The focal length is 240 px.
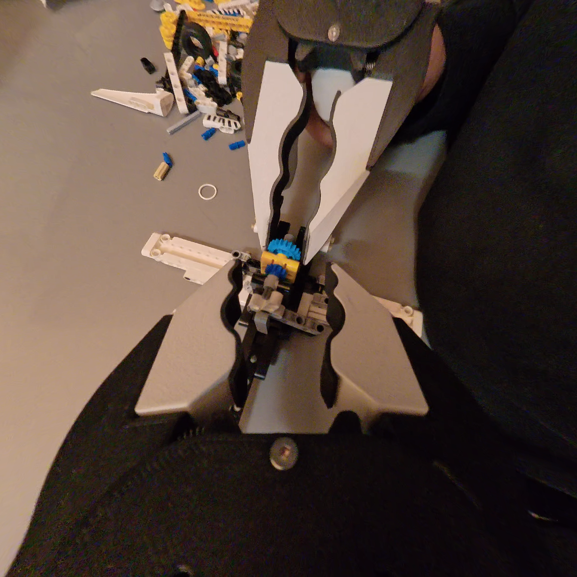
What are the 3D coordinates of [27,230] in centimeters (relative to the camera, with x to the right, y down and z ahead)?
(-23.2, -5.2, 21.5)

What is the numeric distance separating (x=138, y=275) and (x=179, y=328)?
0.497 ft

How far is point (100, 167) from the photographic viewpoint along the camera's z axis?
234 mm

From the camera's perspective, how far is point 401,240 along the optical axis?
0.725ft

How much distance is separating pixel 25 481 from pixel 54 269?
0.155 m

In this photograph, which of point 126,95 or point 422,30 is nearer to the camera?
point 422,30

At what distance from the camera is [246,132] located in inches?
5.52

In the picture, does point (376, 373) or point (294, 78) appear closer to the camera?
point (376, 373)

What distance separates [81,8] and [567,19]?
0.472 m

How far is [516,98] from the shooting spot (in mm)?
146

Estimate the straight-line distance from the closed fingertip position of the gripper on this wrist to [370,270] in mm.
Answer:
94

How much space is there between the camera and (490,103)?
0.161m

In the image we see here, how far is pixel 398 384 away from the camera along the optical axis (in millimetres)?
68

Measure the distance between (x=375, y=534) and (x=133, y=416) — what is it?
2.26 inches

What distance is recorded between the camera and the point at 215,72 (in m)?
0.266

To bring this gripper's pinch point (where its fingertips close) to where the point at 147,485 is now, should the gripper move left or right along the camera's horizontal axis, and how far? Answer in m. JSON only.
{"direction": "left", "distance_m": 0.027}

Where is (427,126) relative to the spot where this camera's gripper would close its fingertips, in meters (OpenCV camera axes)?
(0.134, -0.142, 0.081)

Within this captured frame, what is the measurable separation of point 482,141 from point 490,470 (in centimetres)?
19.9

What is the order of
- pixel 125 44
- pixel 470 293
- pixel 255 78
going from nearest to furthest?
pixel 255 78, pixel 470 293, pixel 125 44

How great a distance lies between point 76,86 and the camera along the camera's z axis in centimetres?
26.1

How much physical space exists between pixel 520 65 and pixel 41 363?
38.3 centimetres

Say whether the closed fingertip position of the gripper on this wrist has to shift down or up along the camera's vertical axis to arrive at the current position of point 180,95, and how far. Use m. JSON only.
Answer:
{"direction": "up", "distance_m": 0.180}

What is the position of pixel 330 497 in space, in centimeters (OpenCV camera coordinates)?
(0.8, 3.8, 4.4)

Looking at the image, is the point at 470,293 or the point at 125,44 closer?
the point at 470,293

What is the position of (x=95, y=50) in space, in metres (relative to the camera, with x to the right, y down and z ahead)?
(-0.219, -0.271, 0.275)

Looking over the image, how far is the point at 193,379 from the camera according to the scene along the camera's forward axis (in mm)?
69

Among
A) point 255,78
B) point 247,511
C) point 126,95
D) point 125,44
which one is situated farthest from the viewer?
point 125,44
